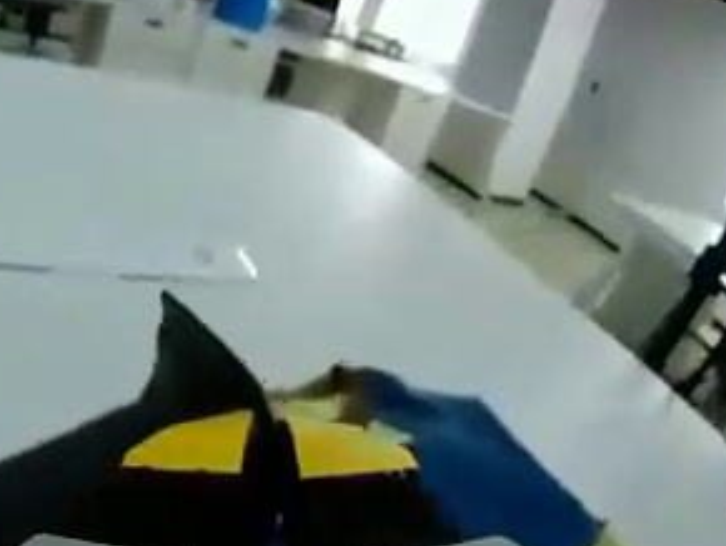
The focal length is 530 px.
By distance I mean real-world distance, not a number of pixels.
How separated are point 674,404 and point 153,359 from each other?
55.1cm

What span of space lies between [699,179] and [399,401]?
183.61 inches

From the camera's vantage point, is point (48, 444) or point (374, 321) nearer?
point (48, 444)

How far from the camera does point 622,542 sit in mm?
310

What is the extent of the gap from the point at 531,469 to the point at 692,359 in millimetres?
2550

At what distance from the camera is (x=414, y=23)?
5.50m

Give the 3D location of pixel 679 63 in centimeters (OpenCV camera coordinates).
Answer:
(296.7, -169.7, 393.9)

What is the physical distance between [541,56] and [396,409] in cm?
434.2

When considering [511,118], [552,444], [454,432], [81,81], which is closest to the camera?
[454,432]

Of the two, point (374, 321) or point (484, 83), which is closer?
point (374, 321)

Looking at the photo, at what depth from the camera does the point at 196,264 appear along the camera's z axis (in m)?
0.41

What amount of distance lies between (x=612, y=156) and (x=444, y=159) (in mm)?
1652

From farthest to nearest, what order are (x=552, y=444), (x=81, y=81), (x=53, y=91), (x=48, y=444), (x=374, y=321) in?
(x=81, y=81) → (x=53, y=91) → (x=374, y=321) → (x=552, y=444) → (x=48, y=444)

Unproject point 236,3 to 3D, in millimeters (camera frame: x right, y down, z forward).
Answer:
(-578, -1284, 2263)

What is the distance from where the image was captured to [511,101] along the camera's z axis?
4.16 m

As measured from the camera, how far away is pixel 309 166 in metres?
0.74

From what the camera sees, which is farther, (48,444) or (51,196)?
(51,196)

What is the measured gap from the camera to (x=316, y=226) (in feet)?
1.88

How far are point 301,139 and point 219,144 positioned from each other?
21.1cm

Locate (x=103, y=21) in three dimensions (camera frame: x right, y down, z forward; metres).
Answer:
(-1.077, -1.054, 1.873)

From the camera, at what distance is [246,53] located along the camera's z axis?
7.268 ft

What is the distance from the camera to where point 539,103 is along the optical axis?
4263mm

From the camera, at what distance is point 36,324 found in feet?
0.90
